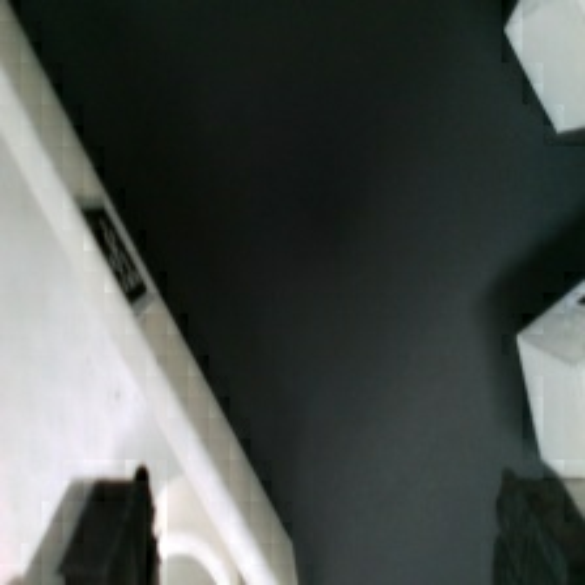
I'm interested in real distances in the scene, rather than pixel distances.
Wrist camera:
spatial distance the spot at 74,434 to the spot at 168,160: 6 cm
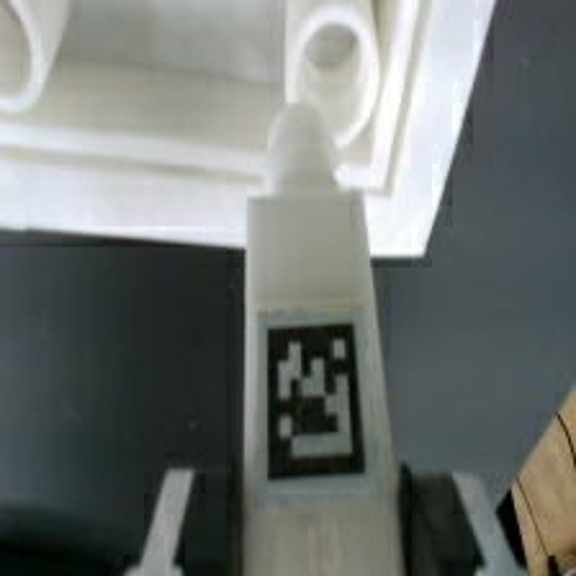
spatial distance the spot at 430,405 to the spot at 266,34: 20 cm
